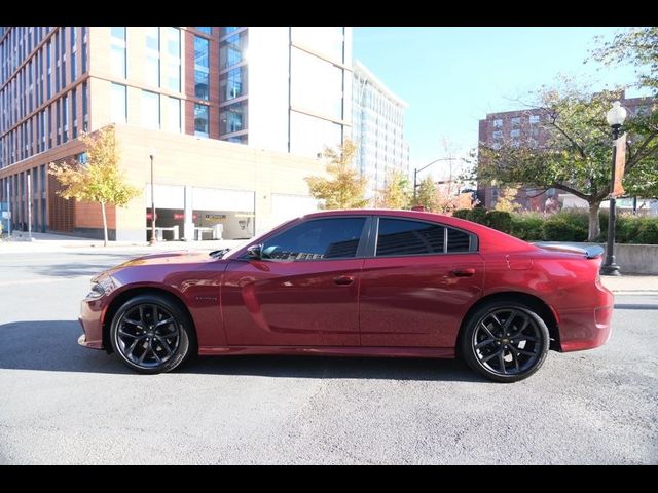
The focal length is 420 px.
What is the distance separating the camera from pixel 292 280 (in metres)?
3.73

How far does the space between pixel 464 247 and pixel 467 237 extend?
0.09m

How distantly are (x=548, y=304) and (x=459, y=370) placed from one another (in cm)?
103

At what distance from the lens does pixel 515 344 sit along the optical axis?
376 centimetres

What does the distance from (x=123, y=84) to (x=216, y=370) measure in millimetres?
38088

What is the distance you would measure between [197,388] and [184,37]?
43875 millimetres

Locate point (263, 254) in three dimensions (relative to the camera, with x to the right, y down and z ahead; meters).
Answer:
(-0.60, 0.07, 3.86)

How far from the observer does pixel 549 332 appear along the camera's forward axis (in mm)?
3861

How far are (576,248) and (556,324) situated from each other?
2.88ft

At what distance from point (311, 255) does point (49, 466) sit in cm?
236

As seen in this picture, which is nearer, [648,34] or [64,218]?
[648,34]

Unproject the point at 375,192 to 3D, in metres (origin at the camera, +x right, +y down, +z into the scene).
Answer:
(3.66, -4.23, 32.91)

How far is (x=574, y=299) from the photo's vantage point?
373cm

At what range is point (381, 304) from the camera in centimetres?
371

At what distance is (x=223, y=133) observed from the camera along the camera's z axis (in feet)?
144

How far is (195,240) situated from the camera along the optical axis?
3244 centimetres

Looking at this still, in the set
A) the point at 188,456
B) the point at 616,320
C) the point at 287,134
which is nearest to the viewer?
the point at 188,456

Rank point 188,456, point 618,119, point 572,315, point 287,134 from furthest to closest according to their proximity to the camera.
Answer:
point 287,134 → point 618,119 → point 572,315 → point 188,456

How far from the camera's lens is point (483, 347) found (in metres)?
3.81

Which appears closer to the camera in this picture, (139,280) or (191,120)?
(139,280)

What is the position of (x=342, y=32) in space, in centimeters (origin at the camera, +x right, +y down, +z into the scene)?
(163, -2519, 4941)

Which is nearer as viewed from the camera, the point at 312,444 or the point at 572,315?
the point at 312,444

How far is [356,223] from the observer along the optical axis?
3.94 meters
